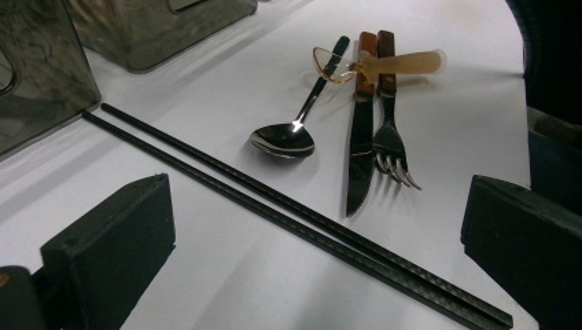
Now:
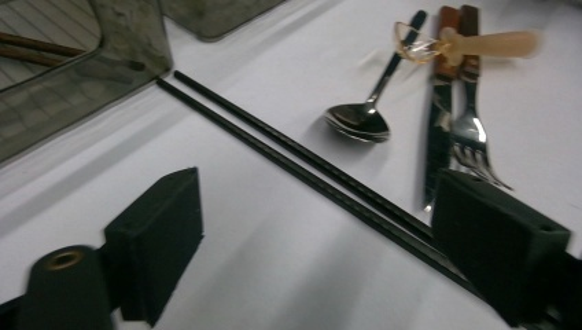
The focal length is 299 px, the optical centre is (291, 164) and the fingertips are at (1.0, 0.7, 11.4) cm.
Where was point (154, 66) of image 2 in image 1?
[79, 100]
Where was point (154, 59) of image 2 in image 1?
[79, 93]
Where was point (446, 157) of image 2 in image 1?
[368, 166]
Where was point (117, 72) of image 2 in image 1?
[37, 107]
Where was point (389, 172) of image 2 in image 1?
[316, 184]
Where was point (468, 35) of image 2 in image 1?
[384, 56]
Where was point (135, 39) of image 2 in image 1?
[56, 74]
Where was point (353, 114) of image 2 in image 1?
[280, 134]
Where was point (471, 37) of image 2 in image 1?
[385, 58]
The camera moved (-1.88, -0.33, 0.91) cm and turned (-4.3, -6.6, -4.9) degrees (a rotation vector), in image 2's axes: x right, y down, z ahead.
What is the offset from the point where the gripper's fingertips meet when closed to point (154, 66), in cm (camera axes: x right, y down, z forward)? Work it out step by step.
Match in image 1: (79, 100)
Lens distortion: small
With the camera's turn undone = (79, 100) rotated by (4.3, 6.6, 4.9) degrees = (130, 66)
Shift in x = 130 - 154 = -24 px
Pixels from centre = 130 - 291 = -161 px
Depth = (focal length · move right - pixels from centre · move ahead) / shift = (299 · (-1.88) - (-161) · 0.91) / (-24) = (-562.12 - (-146.51)) / (-24) = -415.61 / (-24) = 17.3 cm
Right of the camera = (x - centre x) · depth / focal length = (154 - 291) · 17.3 / 299 = -7.9 cm
Down from the camera = (y - centre y) · depth / focal length = (66 - 164) · 17.3 / 299 = -5.7 cm
From the fingertips = (right, down, depth) - fingertips = (-7.9, -5.7, 17.3) - (1.0, 0.7, 11.4) = (-8.9, -6.4, 5.9) cm
Between the fingers? no
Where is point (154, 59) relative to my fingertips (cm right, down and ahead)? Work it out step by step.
Match in image 1: (79, 93)
Lens distortion: small
With the camera's turn undone = (79, 93) rotated by (4.3, 6.6, 4.9) degrees = (130, 59)
Shift in x = 130 - 154 = -24 px
Pixels from centre = 130 - 291 = -161 px
Depth = (focal length · move right - pixels from centre · move ahead) / shift = (299 · (-1.88) - (-161) · 0.91) / (-24) = (-562.12 - (-146.51)) / (-24) = -415.61 / (-24) = 17.3 cm
Right of the camera = (x - centre x) · depth / focal length = (154 - 291) · 17.3 / 299 = -7.9 cm
Down from the camera = (y - centre y) · depth / focal length = (59 - 164) · 17.3 / 299 = -6.1 cm
From the fingertips = (right, down, depth) - fingertips = (-7.9, -6.1, 17.3) - (1.0, 0.7, 11.4) = (-8.9, -6.8, 5.9) cm
Between the fingers? no
